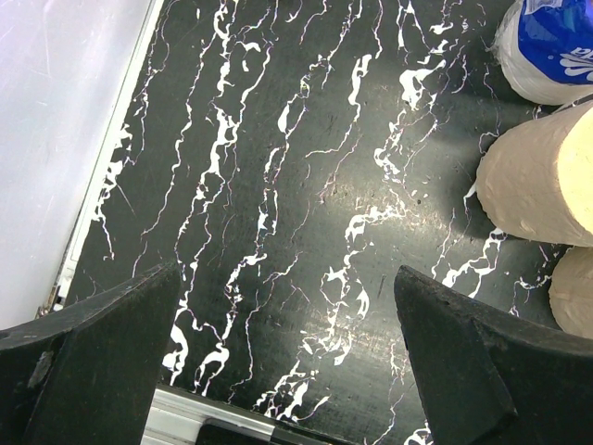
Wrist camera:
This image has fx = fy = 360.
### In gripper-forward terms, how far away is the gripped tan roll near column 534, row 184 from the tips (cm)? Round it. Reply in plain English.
The forward offset of the gripped tan roll near column 534, row 184 from the gripper's fingertips along the gripper's pointing direction is 12 centimeters.

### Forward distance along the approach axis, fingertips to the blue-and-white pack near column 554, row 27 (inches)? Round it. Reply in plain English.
Ignoring sideways offset, the blue-and-white pack near column 554, row 27 is ahead of the fingertips along the tool axis by 8 inches.

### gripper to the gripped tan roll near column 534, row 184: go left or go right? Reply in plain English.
In this image, the gripped tan roll near column 534, row 184 sits on the gripper's right.

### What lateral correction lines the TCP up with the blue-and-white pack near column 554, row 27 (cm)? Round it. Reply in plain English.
The sideways correction needed to align the end effector with the blue-and-white pack near column 554, row 27 is 20 centimeters to the right.

